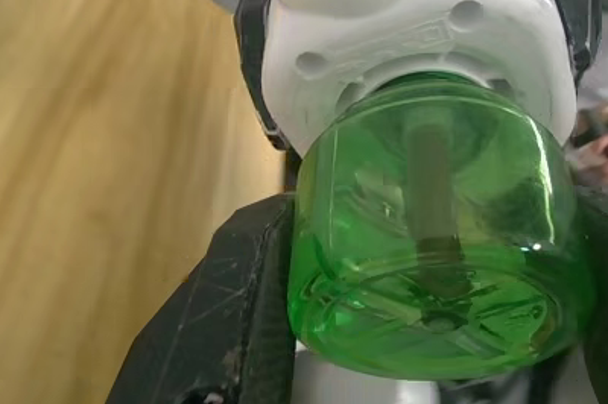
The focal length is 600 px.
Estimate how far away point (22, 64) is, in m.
0.394
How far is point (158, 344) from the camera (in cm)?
6.3
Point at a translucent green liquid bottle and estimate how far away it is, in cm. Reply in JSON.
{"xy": [438, 255], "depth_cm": 7.4}
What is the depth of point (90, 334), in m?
0.319
